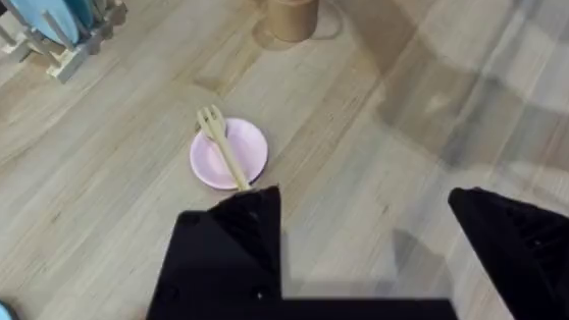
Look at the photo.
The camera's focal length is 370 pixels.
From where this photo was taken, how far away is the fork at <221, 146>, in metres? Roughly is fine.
About 0.38m.
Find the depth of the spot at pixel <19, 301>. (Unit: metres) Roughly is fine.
Its depth is about 0.33m.
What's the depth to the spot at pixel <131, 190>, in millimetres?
About 375mm.
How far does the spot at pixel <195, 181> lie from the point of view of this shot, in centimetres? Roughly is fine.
About 38cm from the camera.
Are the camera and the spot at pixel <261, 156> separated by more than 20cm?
Yes
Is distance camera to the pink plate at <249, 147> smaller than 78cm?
Yes
